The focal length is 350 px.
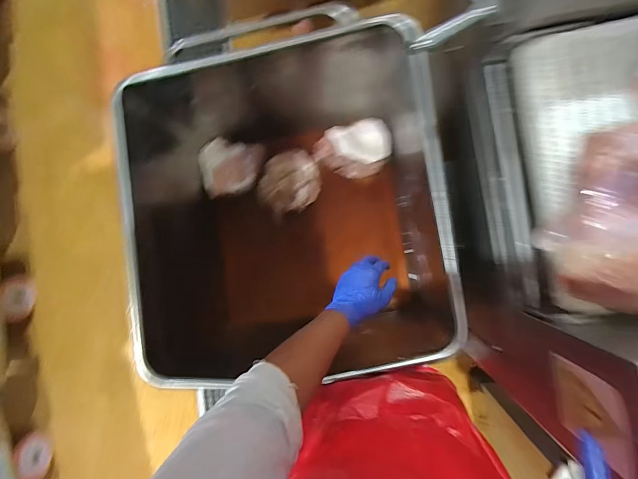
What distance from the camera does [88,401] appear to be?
1.422 m

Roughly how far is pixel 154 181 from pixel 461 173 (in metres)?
0.744

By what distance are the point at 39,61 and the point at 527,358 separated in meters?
1.881

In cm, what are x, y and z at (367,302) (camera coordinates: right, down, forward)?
(8.3, 10.8, 61.0)

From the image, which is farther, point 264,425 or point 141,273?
point 141,273

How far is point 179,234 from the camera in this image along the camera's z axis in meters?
0.891

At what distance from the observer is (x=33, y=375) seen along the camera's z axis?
141.9 centimetres

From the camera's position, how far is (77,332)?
5.028 feet

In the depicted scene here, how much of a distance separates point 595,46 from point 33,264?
1.877 m

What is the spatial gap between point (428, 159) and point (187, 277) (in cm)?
64.0

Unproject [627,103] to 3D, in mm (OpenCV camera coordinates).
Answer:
(406, -180, 482)

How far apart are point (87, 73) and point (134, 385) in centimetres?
134.6

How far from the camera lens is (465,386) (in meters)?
1.277

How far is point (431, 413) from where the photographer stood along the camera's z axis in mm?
501

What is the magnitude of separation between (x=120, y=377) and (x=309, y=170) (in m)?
1.177

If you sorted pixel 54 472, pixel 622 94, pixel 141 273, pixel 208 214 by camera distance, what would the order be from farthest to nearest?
1. pixel 54 472
2. pixel 208 214
3. pixel 141 273
4. pixel 622 94

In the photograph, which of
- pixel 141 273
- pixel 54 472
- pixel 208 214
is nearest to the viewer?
pixel 141 273

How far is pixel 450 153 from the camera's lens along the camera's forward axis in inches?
34.24

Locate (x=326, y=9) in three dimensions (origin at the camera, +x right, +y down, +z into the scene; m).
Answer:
(0.014, -0.476, 0.714)

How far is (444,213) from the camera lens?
2.159 ft

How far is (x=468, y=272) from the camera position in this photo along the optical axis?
89.5 cm

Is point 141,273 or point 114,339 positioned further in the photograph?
point 114,339

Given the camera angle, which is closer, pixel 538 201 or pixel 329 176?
pixel 538 201
